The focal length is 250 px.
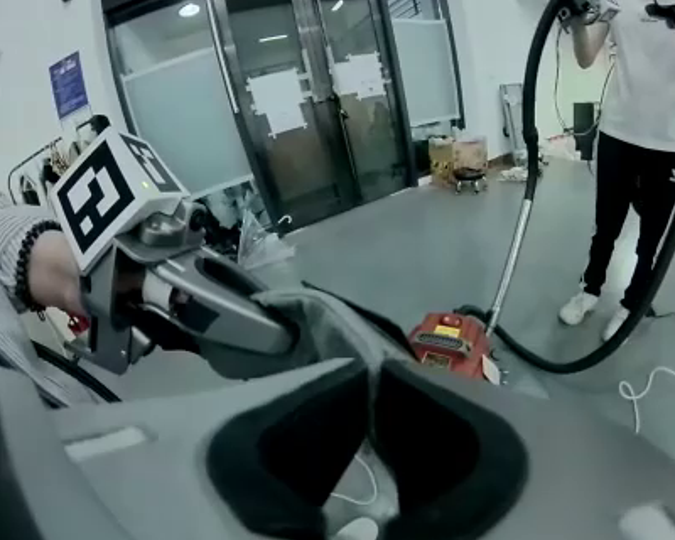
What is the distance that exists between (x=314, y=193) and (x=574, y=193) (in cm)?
260.2

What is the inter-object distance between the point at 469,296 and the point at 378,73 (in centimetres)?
233.2

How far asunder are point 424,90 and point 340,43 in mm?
1096

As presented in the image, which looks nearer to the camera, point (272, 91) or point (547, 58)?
point (272, 91)

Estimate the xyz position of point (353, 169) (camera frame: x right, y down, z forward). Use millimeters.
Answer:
(151, -1040, 2505)

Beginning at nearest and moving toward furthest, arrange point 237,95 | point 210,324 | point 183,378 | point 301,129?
point 210,324 → point 183,378 → point 237,95 → point 301,129

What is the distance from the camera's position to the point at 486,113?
2382 millimetres

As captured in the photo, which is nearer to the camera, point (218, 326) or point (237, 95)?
point (218, 326)

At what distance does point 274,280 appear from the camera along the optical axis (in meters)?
1.881

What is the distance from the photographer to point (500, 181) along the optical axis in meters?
2.358

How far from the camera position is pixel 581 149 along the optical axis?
2718 mm

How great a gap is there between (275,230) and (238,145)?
84.6cm

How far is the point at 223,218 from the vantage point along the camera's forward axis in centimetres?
238.8

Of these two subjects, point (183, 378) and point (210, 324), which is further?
point (183, 378)

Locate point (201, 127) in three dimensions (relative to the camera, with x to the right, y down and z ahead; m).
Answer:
(-1.234, -1.202, 1.934)

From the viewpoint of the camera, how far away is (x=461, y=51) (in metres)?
2.062

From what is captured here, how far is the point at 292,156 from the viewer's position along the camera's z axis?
2271 millimetres

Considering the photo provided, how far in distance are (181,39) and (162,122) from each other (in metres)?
0.740

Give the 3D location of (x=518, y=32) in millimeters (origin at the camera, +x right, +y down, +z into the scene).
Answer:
(2317, -3107, 1956)

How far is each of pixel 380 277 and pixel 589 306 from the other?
1.144 m

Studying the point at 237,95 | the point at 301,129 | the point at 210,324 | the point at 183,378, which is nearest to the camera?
the point at 210,324

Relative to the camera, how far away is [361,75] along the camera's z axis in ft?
6.798

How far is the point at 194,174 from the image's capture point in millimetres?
2097
